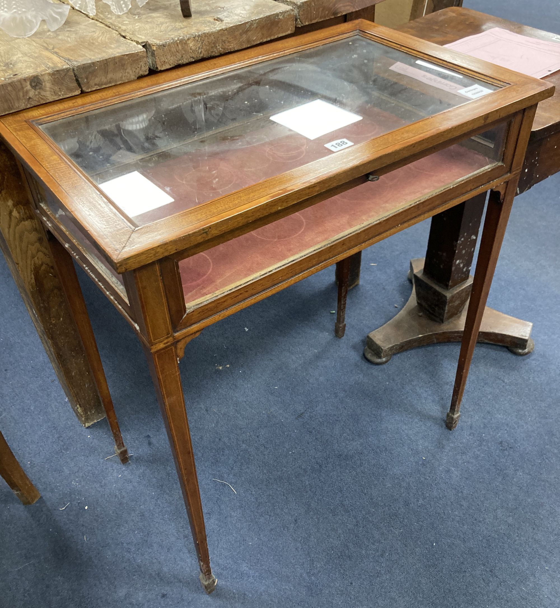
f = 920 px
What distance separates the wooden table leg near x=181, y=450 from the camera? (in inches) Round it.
56 in
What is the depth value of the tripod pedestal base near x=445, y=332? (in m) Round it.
2.09 m
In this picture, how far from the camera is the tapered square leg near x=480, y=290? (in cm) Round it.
167 cm
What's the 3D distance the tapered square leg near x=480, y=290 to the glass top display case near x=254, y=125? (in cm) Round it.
54 cm
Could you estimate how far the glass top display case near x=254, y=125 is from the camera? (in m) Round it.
1.42 m
